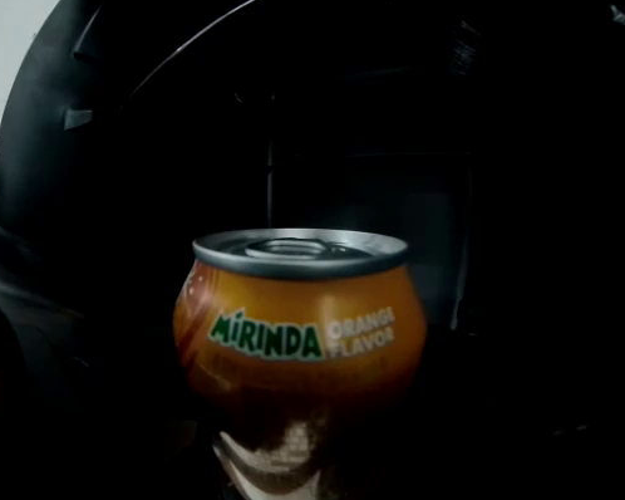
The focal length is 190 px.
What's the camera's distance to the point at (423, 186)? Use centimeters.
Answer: 20.6 centimeters
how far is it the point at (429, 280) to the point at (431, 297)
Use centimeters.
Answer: 2.2 centimeters
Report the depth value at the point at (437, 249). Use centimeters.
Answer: 21.3 centimeters
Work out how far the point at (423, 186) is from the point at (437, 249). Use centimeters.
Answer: 7.9 centimeters
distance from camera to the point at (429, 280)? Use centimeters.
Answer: 22.3 centimeters
